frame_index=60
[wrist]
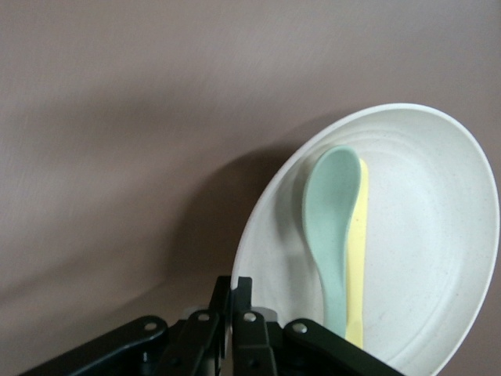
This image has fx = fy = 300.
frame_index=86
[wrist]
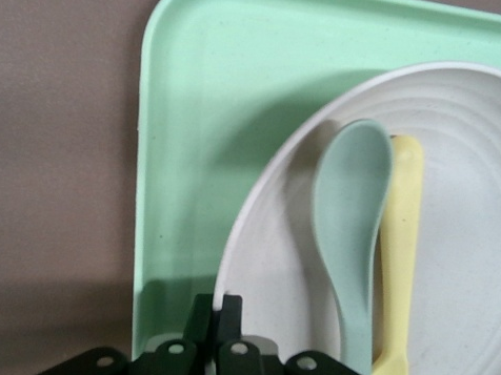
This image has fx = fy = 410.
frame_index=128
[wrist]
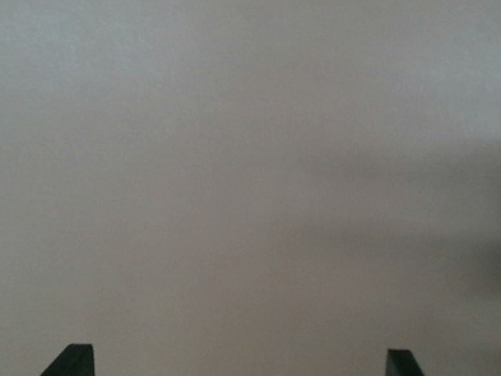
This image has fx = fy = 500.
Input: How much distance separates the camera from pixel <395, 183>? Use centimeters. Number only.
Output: 64.9
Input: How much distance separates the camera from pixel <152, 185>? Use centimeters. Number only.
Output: 63.7
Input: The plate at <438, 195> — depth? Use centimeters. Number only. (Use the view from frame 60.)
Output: 20.2
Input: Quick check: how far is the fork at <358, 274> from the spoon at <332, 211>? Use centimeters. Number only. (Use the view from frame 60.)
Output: 5.4
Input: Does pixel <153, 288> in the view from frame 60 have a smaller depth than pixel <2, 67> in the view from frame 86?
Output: no
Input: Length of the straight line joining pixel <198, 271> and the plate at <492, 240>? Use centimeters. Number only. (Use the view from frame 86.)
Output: 15.6
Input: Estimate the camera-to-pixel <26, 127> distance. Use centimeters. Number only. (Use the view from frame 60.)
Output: 13.6
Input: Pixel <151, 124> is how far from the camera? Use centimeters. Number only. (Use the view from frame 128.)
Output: 62.4
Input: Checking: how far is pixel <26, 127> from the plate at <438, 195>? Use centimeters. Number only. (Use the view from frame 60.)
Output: 23.8
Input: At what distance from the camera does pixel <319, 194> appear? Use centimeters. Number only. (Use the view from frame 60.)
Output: 15.7
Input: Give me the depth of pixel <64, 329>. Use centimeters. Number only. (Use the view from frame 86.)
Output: 16.4
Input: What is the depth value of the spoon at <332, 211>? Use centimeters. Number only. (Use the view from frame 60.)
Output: 16.3
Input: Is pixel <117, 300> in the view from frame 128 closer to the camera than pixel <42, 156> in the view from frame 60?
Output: no
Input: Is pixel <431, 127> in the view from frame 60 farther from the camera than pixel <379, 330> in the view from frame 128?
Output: no
